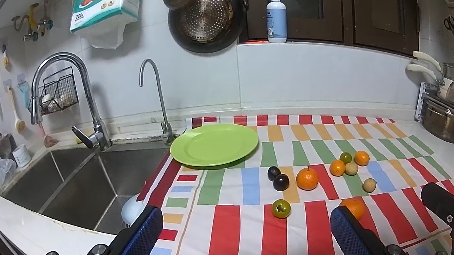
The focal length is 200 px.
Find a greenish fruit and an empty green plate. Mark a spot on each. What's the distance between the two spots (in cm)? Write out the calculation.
Greenish fruit: at (281, 208), depth ≈ 28.8 cm
Empty green plate: at (215, 144), depth ≈ 51.9 cm
Difference in the image plane ≈ 16.6 cm
Depth difference = 51.9 − 28.8 = 23.1 cm
Total distance = √(difference in the image plane² + depth difference²) = √(16.6² + 23.1²) = 28.4 cm
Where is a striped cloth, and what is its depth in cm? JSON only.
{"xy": [282, 236], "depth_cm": 26.8}
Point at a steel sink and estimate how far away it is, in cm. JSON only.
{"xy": [74, 179], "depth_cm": 45.9}
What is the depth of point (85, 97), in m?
0.601
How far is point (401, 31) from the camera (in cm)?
53.3
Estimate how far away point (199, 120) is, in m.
0.637
